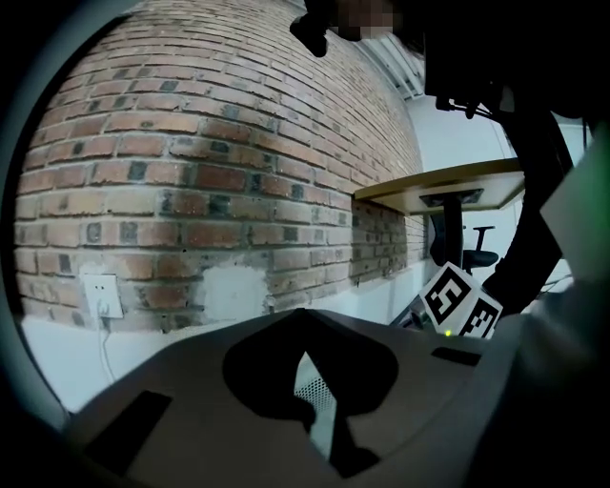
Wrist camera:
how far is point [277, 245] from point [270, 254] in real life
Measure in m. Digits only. 0.028
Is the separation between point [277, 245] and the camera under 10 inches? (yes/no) no
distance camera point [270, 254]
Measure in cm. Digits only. 33.4
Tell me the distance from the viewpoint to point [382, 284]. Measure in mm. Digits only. 624
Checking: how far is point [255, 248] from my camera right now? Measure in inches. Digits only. 12.4
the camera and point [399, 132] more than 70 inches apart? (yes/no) no
